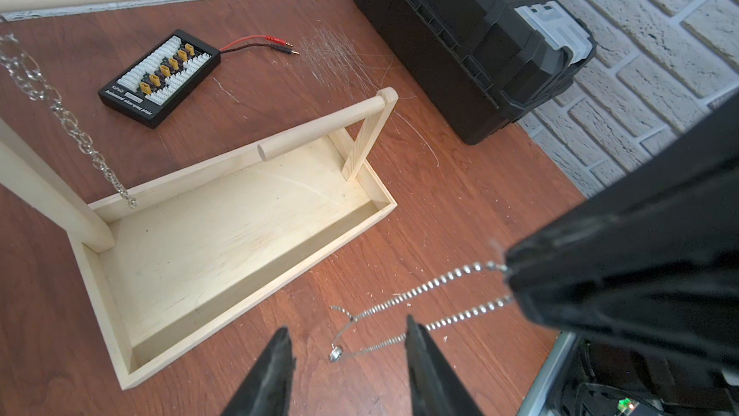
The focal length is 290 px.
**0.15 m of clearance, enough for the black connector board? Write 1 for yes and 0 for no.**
1

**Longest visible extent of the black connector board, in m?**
0.141 m

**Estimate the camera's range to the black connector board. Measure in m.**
0.369 m

